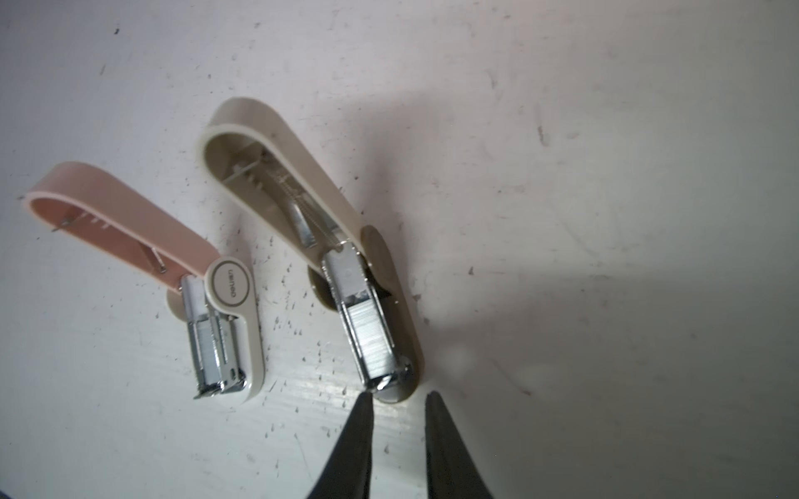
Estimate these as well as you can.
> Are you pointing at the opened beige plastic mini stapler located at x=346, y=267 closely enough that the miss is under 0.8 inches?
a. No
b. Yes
a.
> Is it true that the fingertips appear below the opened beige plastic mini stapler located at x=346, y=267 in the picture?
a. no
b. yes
b.
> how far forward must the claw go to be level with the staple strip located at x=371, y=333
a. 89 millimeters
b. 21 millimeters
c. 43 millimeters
b.
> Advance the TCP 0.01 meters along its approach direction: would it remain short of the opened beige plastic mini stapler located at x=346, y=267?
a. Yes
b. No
a.
